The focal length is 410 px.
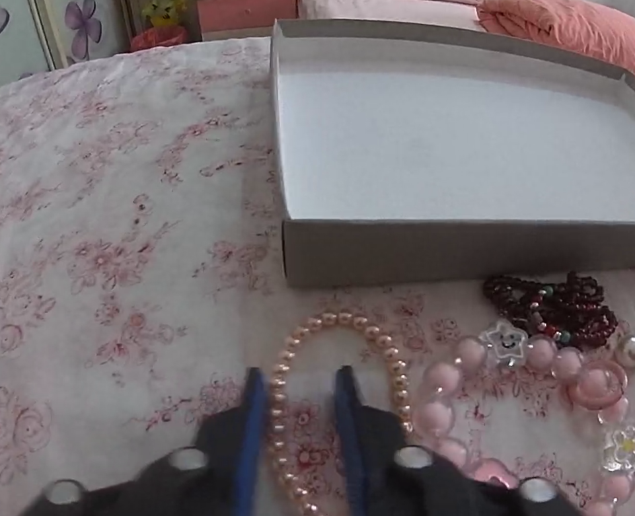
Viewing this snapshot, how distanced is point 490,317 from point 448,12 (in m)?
1.586

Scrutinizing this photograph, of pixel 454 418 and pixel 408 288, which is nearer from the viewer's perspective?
pixel 454 418

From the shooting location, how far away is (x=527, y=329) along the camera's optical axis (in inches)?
5.45

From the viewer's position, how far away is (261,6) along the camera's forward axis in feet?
5.167

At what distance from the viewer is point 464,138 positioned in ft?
0.728

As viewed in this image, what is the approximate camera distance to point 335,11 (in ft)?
4.172

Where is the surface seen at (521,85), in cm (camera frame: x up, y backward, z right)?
(13.9, -28.0, 16.3)

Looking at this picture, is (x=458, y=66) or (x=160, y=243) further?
(x=458, y=66)

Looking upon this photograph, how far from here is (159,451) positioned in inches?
4.38

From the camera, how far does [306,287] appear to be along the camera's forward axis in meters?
0.152

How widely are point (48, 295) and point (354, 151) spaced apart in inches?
6.34

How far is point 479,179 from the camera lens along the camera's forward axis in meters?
0.199

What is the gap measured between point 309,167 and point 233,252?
60 millimetres

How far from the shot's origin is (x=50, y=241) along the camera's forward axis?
168mm

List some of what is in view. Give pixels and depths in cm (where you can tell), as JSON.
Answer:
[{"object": "empty grey cardboard tray", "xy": [504, 245], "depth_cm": 14.0}, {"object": "pink bead bracelet", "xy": [524, 380]}, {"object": "pink pearl bracelet", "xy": [336, 420]}]

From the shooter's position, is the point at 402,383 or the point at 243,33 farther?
the point at 243,33

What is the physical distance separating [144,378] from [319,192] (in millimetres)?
109

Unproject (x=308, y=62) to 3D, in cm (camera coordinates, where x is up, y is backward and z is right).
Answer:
(13.9, -27.2, -0.5)
